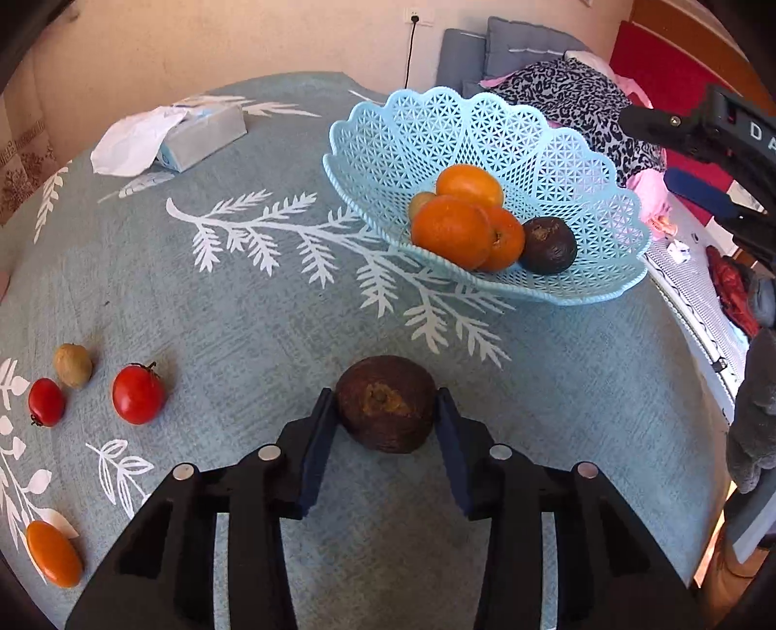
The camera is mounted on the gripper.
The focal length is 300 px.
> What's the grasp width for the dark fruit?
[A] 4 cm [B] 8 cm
A
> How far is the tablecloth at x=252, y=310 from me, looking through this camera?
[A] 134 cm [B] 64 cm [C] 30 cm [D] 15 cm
D
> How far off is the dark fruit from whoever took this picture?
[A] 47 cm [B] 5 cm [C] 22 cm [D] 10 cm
D
